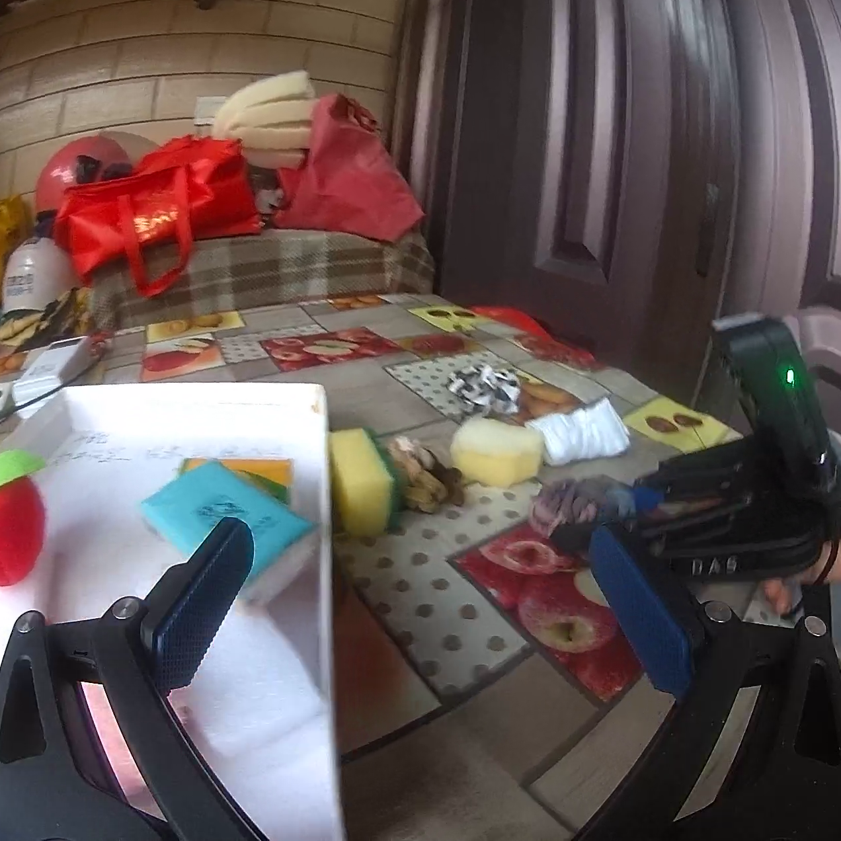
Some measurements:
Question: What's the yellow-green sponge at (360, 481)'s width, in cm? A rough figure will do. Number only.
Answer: 3

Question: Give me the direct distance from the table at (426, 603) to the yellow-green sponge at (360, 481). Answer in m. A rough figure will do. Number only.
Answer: 0.07

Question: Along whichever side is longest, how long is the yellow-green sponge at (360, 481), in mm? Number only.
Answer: 62

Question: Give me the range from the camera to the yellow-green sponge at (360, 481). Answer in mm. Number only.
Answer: 206

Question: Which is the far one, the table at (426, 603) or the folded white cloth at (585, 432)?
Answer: folded white cloth

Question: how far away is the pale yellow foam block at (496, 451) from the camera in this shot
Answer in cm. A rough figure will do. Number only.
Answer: 28

